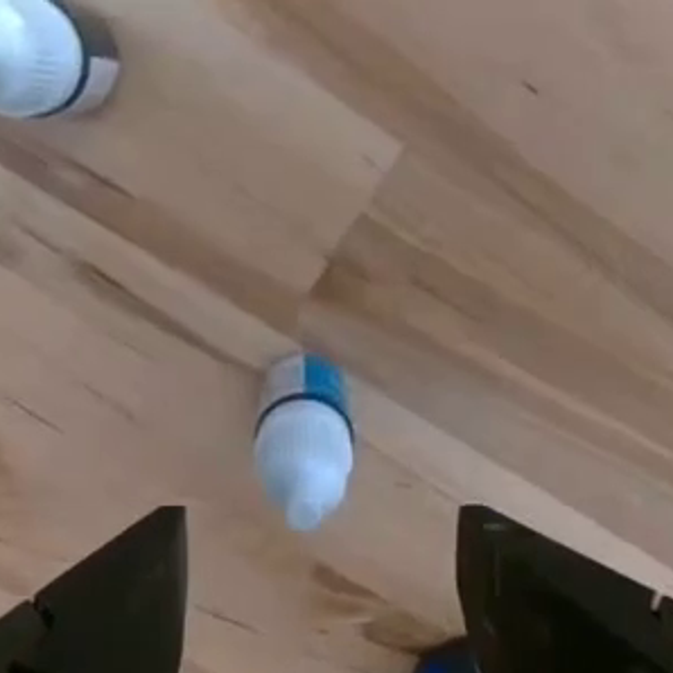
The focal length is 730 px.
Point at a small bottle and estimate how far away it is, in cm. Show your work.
Position in the image: (306, 427)
Edges: (256, 442), (351, 442)
Size in pixels = 351 - 256 = 95 px
True size ≈ 1.7 cm
Distance = focal length × true size / size in pixels = 730 × 1.7 / 95 = 13.1 cm
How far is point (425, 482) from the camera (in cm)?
15.9
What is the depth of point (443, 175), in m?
0.14
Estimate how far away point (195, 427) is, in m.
0.16
